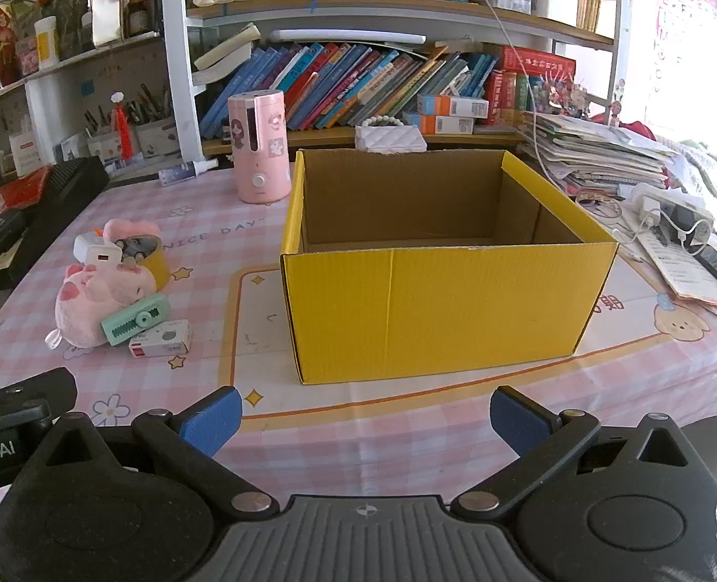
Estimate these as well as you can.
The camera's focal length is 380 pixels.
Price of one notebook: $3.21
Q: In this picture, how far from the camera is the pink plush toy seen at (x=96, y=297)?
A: 28.6 centimeters.
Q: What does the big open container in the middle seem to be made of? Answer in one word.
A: Cardboard
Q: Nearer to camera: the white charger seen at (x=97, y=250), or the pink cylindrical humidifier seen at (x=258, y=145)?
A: The white charger.
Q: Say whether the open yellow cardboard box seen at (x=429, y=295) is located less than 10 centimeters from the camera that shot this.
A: No.
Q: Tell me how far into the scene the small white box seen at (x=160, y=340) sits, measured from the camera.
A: 30.6 centimeters.
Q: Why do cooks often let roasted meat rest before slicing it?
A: Resting helps the meat keep its juices when it is cut.
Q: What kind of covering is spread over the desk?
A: The desk is covered with a pink and white checked cloth with cute printed designs.
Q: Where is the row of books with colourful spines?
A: On the shelf behind the desk
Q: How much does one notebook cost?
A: $3.21
